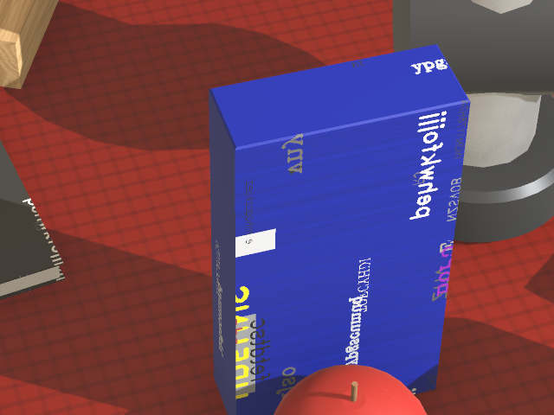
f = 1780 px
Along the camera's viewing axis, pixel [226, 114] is 67.9cm out.
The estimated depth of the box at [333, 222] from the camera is 71.1cm.
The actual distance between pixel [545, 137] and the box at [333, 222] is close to 20.7cm.
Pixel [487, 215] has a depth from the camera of 86.0cm.
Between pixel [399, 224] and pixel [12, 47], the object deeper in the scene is pixel [12, 47].
